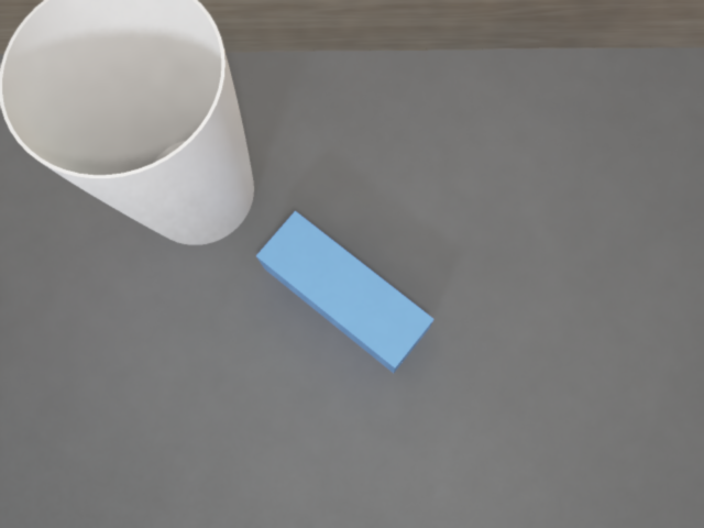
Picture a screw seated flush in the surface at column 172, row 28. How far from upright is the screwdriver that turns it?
86 deg.
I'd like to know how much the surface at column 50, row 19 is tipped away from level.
87 deg.
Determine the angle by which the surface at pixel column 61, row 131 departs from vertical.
5 deg.
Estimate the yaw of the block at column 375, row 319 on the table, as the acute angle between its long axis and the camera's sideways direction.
39 deg.
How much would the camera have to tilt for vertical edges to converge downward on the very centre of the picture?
14 deg.
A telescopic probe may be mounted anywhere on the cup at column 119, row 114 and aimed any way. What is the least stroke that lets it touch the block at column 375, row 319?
2.5 cm.
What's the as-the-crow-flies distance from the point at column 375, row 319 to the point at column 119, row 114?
16.8 cm.
